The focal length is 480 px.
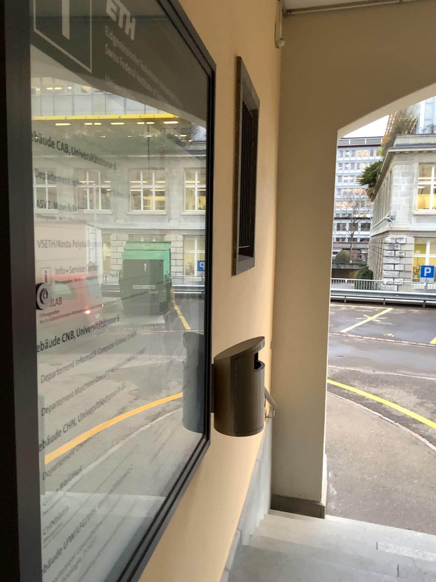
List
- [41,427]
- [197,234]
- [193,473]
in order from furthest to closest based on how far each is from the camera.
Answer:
[193,473] > [197,234] > [41,427]

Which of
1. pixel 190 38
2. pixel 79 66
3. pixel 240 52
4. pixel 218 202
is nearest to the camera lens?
pixel 79 66

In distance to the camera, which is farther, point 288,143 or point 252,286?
point 288,143

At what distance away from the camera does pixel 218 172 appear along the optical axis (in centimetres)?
179

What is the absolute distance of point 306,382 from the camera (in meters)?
4.08

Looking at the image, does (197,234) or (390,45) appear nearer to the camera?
(197,234)

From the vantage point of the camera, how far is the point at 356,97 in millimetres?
3770

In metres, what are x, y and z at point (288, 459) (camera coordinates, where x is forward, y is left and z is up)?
(4.16, -0.62, -1.51)

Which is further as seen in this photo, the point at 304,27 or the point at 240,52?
the point at 304,27

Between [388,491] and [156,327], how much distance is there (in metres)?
4.53

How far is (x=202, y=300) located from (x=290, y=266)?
2.72 meters

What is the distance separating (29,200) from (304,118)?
12.2ft

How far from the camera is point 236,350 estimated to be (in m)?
1.67

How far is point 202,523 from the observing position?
1.66m

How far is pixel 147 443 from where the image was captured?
1.00m

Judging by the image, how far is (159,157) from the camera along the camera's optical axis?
3.31 feet

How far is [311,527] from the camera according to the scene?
10.8 ft

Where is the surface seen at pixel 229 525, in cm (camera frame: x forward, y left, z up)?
(211, -5, -106)

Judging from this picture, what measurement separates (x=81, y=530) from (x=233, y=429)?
3.17 ft

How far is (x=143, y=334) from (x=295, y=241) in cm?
319

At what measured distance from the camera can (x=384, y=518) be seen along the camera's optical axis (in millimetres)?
4238

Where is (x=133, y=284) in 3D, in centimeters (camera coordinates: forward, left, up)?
(90, 16, 0)

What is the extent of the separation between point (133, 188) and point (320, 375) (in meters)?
3.49
